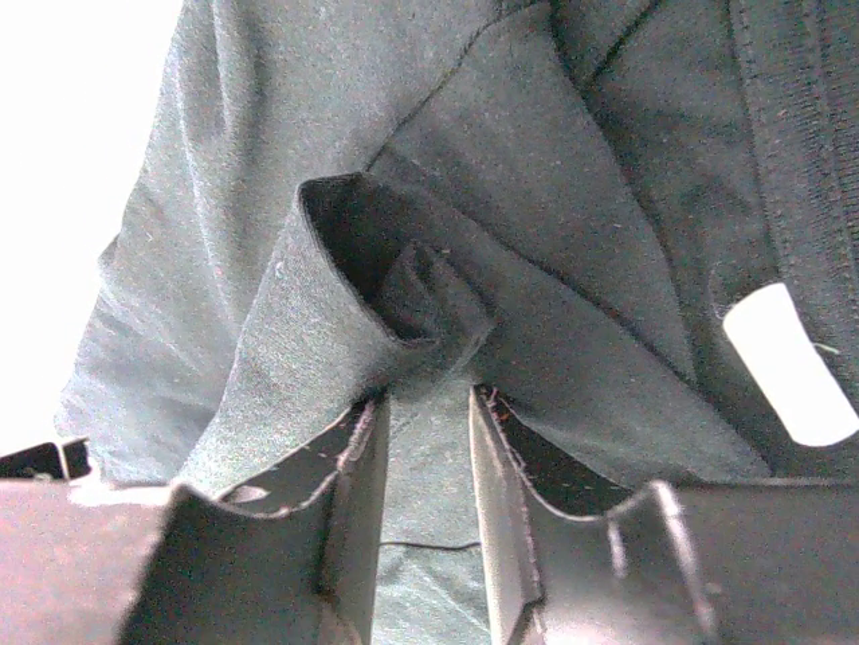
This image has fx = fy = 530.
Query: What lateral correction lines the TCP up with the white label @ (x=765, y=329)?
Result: 6 centimetres right
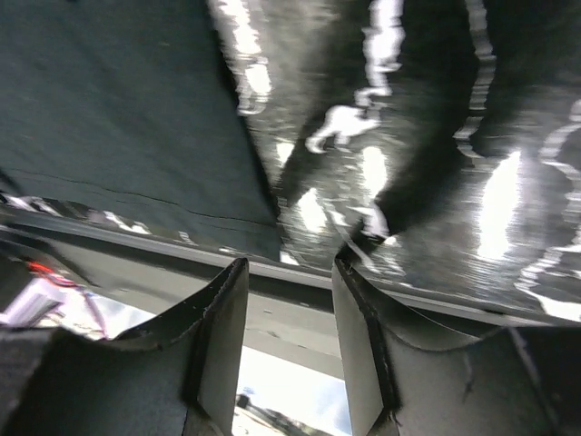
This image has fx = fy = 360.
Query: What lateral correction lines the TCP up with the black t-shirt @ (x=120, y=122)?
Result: 6 centimetres left
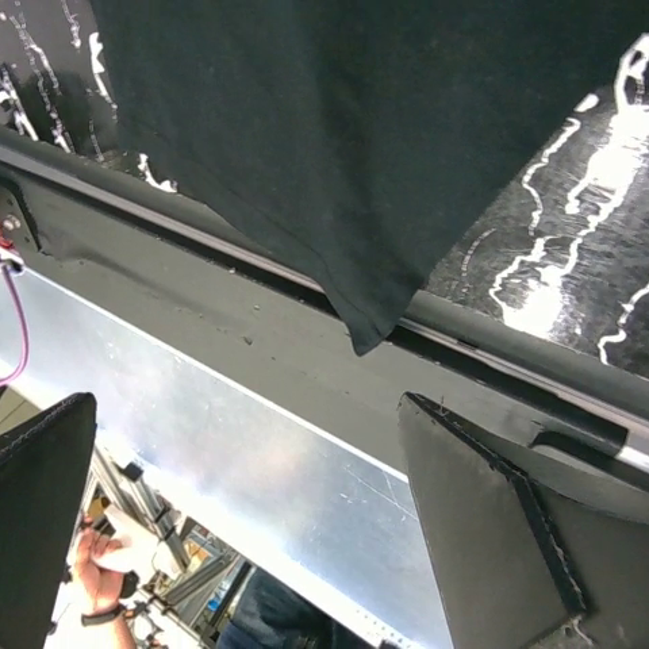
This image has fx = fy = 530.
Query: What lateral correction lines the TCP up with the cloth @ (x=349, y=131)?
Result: 4 centimetres right
